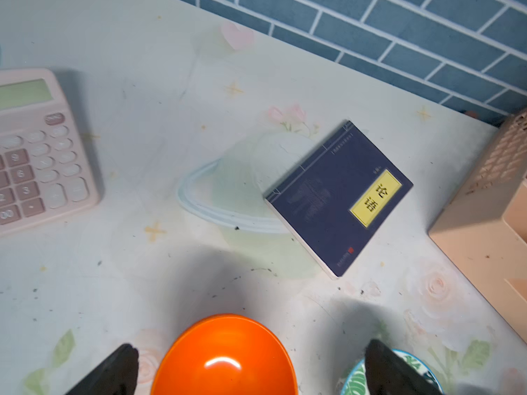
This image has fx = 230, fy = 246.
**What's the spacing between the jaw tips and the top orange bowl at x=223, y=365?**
approximately 0.174 m

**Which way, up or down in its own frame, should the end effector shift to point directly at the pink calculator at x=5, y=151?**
up

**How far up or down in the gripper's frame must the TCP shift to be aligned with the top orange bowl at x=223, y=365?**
0.151 m down

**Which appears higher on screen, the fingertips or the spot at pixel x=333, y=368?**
the fingertips

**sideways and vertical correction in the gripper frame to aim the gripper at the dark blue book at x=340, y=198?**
0.118 m right; 0.043 m down

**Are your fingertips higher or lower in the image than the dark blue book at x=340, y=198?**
lower

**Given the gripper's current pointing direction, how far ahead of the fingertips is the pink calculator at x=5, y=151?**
approximately 0.173 m

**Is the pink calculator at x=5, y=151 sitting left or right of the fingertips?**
left

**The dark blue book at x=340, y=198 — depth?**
approximately 0.313 m

